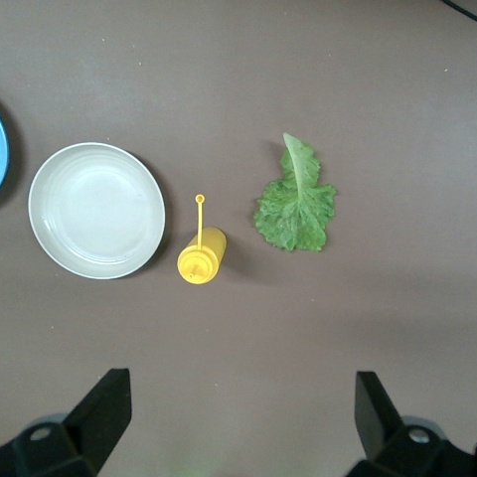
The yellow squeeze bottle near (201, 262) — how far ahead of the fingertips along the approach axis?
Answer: 27.6 cm
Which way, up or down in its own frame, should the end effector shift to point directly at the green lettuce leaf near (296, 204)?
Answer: up
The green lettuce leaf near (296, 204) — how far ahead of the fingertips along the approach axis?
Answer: 40.0 cm
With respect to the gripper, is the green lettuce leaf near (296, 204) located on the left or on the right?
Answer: right
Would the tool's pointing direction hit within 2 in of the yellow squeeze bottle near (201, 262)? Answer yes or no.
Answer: no
